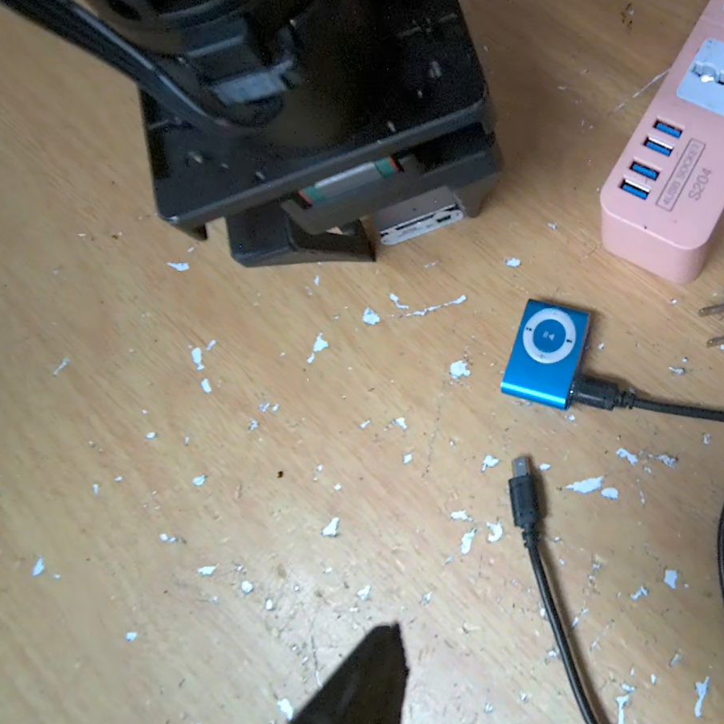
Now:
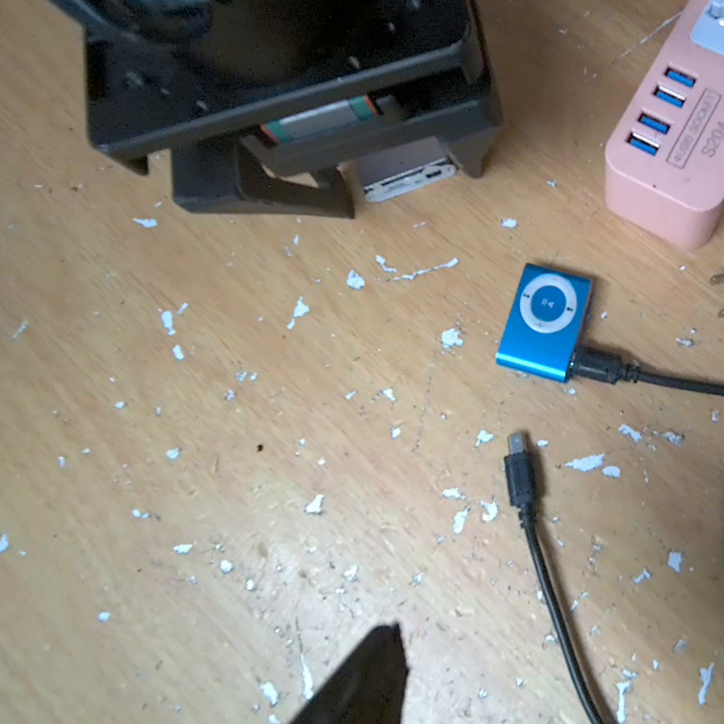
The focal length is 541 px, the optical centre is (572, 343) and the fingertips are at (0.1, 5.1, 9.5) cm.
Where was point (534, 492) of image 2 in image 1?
[537, 513]
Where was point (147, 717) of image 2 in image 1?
out of view
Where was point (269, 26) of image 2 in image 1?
[319, 102]
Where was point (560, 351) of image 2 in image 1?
[560, 380]
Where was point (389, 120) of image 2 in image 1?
[409, 175]
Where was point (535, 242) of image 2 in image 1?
[537, 279]
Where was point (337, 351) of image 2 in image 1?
[353, 382]
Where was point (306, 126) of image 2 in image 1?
[338, 186]
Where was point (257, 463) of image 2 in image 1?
[277, 489]
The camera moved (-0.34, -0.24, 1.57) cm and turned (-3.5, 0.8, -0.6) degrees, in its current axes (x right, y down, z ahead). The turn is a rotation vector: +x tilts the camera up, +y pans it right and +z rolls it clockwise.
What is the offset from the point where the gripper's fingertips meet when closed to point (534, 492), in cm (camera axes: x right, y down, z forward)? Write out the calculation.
In image 1: (537, 513)
Lens distortion: small, but non-square pixels can throw off triangulation
Estimated depth ≈ 19.9 cm
Right of the camera ≈ -1.4 cm
Down from the camera ≈ 5.1 cm
Offset = (right, down, depth) - fingertips = (-1.4, 5.1, 19.9) - (0.1, 5.1, 9.5) = (-1.5, 0.0, 10.4) cm
Would the fingertips close on that exact spot? no
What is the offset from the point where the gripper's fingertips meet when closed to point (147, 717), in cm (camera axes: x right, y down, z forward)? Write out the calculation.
In image 1: out of view, so can't triangulate
Estimated depth ≈ 19.6 cm
Right of the camera ≈ -15.5 cm
Down from the camera ≈ 12.7 cm
Offset = (right, down, depth) - fingertips = (-15.5, 12.7, 19.6) - (0.1, 5.1, 9.5) = (-15.6, 7.6, 10.1) cm
Would the fingertips close on that exact spot? no
